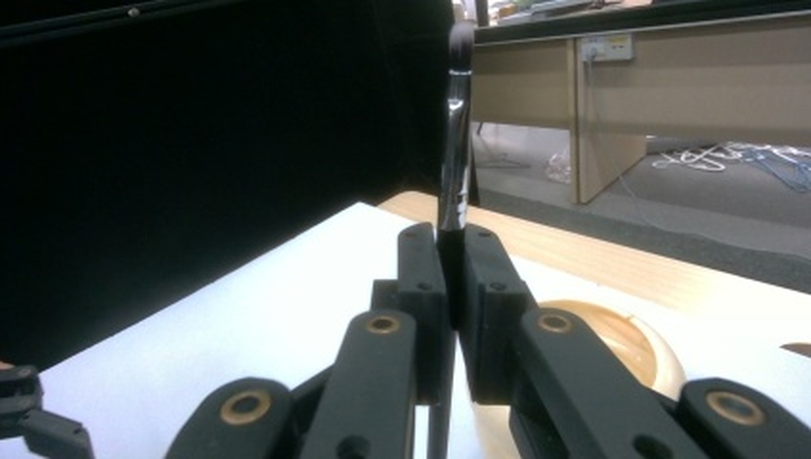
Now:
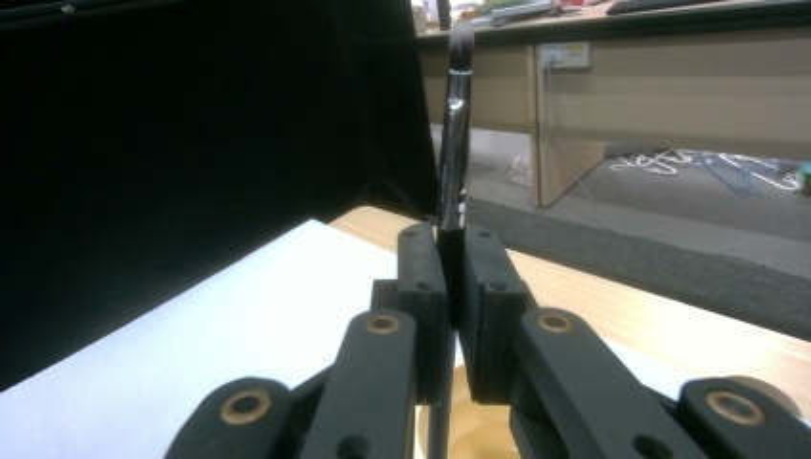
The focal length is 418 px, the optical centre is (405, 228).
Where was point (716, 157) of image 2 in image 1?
[769, 153]
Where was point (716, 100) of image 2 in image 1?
[771, 89]
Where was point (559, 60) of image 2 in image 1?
[600, 53]
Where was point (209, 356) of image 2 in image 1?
[270, 321]
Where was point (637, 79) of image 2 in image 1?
[684, 70]
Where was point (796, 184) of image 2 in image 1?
out of view
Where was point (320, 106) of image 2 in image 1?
[360, 102]
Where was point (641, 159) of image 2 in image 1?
[686, 155]
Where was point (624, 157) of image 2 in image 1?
[667, 154]
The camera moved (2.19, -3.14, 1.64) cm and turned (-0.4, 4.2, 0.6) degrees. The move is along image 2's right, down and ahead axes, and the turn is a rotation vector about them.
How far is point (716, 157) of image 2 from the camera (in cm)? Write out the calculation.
In image 1: (769, 153)
Lens distortion: small
Without the rotation = (769, 153) rotated by (0.4, -4.2, -0.6) degrees = (718, 151)
Parallax in y = 151 - 157 = -6 px, too small to triangulate
Estimated depth ≈ 179.7 cm
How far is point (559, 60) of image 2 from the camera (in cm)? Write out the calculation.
In image 1: (600, 53)
Lens distortion: small
Without the rotation = (600, 53) rotated by (0.4, -4.2, -0.6) degrees = (563, 53)
Parallax in y = 53 - 60 = -7 px, too small to triangulate
Estimated depth ≈ 136.5 cm
